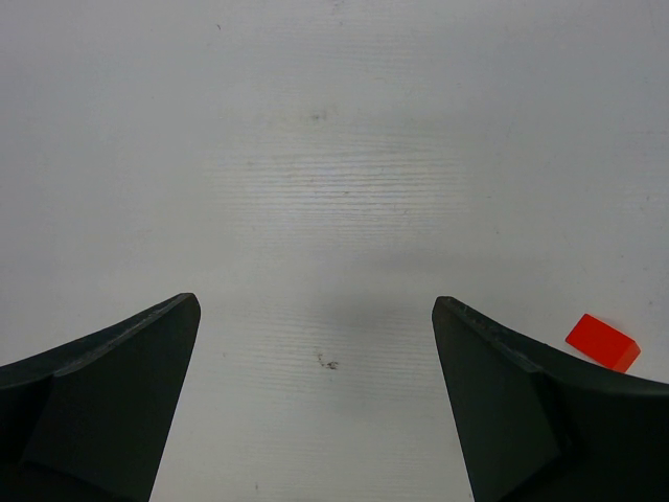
Tell me how far into the scene the spot at (497, 180) sits, measured from the camera. (in cm) No need to be exact. Say it as you would aloud.
Answer:
Twenty-nine centimetres
How much distance lies between the spot at (253, 348) and the spot at (129, 339), point to point in cm? No need to be exact. Say it as you would aloud.
Answer:
Twenty-two centimetres
Taking 60 centimetres as the threshold, is the spot at (506, 126) beyond it from the camera? (Y/N)
Answer:
N
Is the spot at (397, 155) less than 16 centimetres away from where the picture was taken? (Y/N)
Answer:
N
